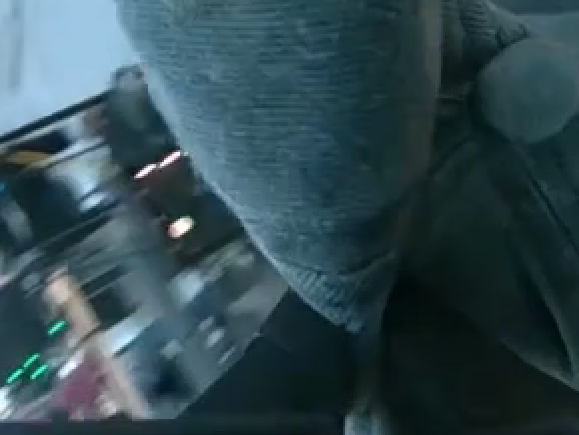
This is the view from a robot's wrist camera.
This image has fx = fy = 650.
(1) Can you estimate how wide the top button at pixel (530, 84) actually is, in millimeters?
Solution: Just about 19 mm.
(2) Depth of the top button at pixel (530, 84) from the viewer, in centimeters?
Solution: 10.6 cm.
